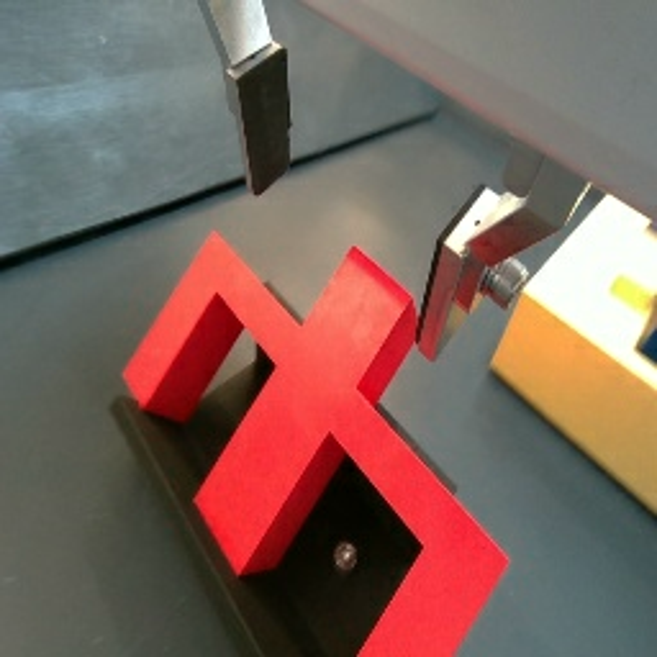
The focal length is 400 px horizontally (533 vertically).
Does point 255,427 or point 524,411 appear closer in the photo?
point 255,427

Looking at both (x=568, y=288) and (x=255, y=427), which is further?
(x=568, y=288)

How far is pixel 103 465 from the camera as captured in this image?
193mm

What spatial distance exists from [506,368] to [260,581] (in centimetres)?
18.8

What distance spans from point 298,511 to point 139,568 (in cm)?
7.2

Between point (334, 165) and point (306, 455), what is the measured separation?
0.318 m

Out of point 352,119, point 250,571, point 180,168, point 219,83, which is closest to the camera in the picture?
point 250,571

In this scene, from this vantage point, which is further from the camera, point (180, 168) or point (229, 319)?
point (180, 168)

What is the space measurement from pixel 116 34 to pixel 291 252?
0.185 metres

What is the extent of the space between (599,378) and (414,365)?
4.06 inches

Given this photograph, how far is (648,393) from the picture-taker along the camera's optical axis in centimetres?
20.7

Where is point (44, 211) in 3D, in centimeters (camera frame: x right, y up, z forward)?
(-18.5, 5.8, 26.6)

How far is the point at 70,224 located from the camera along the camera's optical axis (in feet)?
0.898

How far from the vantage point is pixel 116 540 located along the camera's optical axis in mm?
174

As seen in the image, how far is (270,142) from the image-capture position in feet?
0.518

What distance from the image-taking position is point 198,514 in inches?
6.05

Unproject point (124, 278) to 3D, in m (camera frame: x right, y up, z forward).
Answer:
(-0.133, 0.025, 0.270)

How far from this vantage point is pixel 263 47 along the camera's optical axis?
0.461 feet

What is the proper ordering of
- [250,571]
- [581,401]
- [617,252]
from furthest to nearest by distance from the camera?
[617,252] → [581,401] → [250,571]

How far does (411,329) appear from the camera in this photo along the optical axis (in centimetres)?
16.3

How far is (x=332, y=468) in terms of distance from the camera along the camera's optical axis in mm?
166

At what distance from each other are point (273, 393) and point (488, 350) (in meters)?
0.189

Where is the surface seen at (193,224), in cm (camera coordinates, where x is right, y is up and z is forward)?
(-10.2, 6.2, 31.9)
